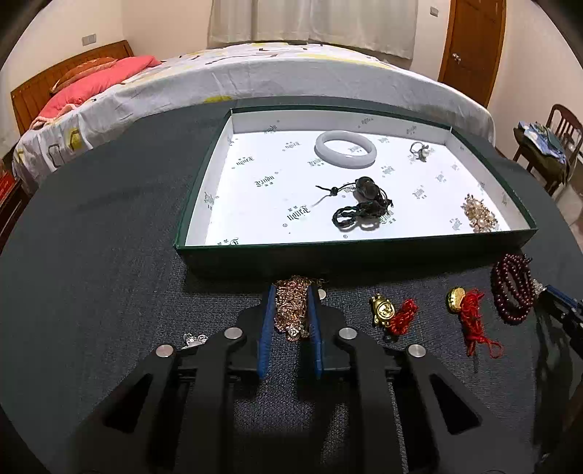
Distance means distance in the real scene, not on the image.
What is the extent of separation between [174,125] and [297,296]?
0.350 meters

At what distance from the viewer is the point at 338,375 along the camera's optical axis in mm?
64

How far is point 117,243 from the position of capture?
15.0cm

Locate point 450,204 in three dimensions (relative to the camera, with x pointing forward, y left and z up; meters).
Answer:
(0.187, -0.161, 0.032)

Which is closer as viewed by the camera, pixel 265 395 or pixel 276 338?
pixel 265 395

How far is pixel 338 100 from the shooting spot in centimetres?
41.9

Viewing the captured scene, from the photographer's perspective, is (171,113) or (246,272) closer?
(246,272)

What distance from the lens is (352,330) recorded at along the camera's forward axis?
79 mm

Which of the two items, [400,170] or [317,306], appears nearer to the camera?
[317,306]

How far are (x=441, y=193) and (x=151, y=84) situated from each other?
0.665m

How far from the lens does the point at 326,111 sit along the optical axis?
0.815 ft

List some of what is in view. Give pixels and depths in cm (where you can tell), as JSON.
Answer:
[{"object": "green tray", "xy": [357, 252], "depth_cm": 11.7}, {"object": "table", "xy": [90, 255]}]

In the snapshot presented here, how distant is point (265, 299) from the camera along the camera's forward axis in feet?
0.344

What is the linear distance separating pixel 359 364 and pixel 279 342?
0.198ft

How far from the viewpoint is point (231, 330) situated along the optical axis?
0.257ft

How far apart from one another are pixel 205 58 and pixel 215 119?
691 millimetres

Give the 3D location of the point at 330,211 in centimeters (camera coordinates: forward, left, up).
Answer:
(17.3, -3.0, 1.9)

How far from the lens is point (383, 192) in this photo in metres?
0.189
